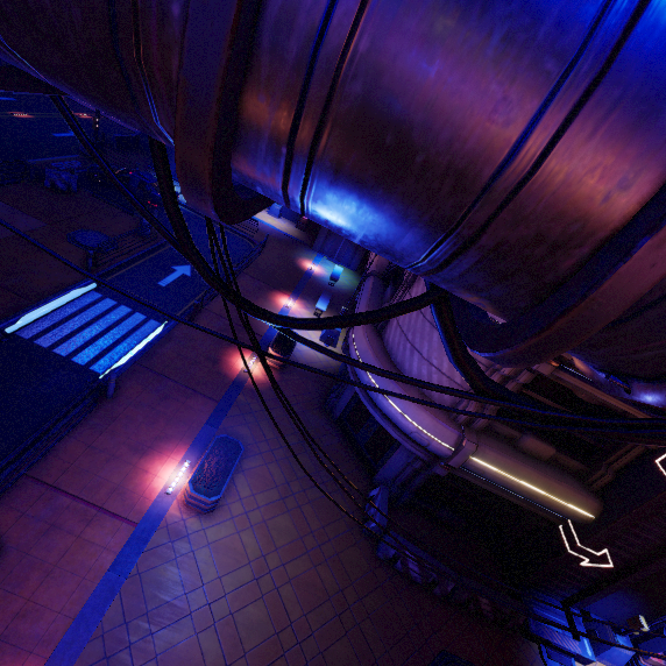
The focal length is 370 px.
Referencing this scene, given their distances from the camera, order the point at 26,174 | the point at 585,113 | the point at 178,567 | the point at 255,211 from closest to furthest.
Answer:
the point at 585,113 < the point at 255,211 < the point at 178,567 < the point at 26,174

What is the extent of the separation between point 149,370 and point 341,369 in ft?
28.0

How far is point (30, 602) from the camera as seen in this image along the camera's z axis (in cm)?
810

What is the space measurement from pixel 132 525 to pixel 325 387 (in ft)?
31.2

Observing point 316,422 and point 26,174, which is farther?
point 26,174

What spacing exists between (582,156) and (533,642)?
16.5 metres

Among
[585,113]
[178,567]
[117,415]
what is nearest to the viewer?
[585,113]

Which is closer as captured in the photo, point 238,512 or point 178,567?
point 178,567

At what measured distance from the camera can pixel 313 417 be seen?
1586cm

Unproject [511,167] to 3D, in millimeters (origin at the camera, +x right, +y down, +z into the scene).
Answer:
(597, -554, 1233)

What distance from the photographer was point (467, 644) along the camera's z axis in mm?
11426

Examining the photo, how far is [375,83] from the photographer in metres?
1.18

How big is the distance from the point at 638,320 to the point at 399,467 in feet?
42.7

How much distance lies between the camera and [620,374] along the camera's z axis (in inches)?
79.1

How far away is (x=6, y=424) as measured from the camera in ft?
35.1

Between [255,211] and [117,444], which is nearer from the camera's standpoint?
[255,211]

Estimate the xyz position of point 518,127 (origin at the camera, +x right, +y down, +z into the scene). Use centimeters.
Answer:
(59, -65, 117)

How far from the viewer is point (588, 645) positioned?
1267 centimetres

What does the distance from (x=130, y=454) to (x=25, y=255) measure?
10874 mm

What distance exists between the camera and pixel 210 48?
108 centimetres

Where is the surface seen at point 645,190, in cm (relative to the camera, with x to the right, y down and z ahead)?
(101, -46, 120)

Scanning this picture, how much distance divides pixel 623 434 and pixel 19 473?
12757 mm

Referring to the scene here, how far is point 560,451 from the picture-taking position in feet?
39.7
